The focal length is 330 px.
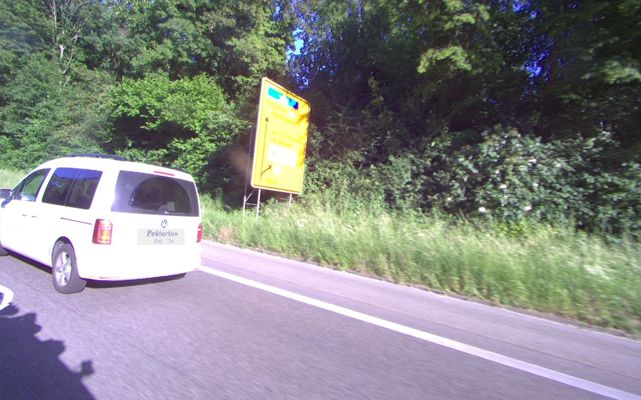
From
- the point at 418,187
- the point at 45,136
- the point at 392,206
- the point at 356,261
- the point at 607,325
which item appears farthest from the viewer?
the point at 45,136

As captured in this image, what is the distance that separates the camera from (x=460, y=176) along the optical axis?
1141 centimetres

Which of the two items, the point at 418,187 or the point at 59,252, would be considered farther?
the point at 418,187

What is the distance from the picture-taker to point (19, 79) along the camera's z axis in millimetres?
27100

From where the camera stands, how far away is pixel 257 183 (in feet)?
41.2

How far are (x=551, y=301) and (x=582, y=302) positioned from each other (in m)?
0.48

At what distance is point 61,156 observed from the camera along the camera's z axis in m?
25.3

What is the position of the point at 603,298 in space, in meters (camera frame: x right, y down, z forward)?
(5.15, 1.58, 6.03)

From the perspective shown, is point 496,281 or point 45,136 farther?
point 45,136

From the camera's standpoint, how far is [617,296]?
6.09m

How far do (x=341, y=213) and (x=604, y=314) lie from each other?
8.33m

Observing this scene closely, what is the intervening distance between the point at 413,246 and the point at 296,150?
727 cm

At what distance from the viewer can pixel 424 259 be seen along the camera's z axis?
321 inches

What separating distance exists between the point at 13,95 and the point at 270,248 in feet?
121

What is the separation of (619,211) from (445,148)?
5.52 metres

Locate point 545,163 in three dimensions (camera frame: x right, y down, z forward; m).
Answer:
(7.02, -1.37, 10.36)

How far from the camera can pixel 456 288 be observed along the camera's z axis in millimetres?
7205

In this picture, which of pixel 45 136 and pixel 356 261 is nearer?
pixel 356 261

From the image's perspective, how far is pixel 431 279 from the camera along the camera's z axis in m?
7.44

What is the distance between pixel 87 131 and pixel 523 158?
25.9 metres

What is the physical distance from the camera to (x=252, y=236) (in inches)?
420

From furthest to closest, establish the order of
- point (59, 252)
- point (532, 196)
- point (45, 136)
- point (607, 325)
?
point (45, 136)
point (532, 196)
point (607, 325)
point (59, 252)

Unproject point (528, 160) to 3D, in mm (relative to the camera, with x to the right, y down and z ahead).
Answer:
(6541, -1473, 10436)
